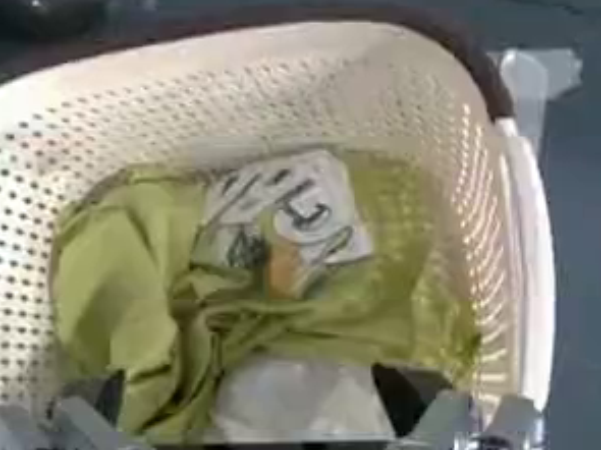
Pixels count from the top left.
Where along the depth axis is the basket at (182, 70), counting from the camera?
about 39.3 centimeters
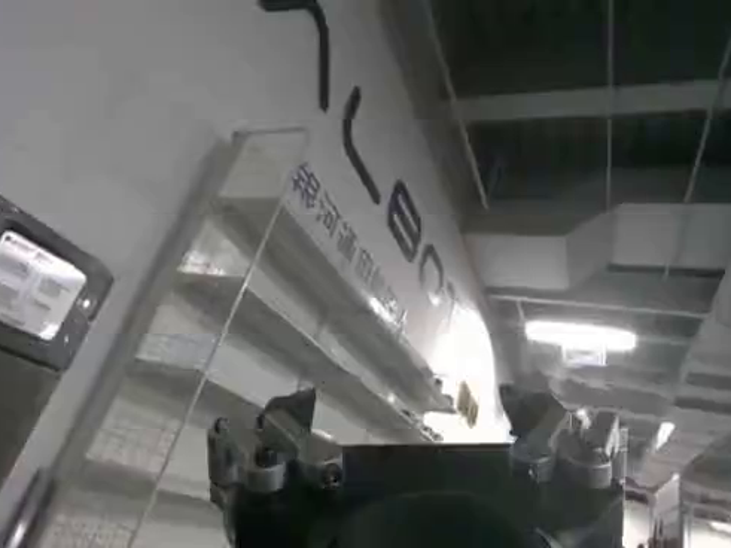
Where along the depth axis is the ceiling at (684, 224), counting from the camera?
about 476.8 centimeters
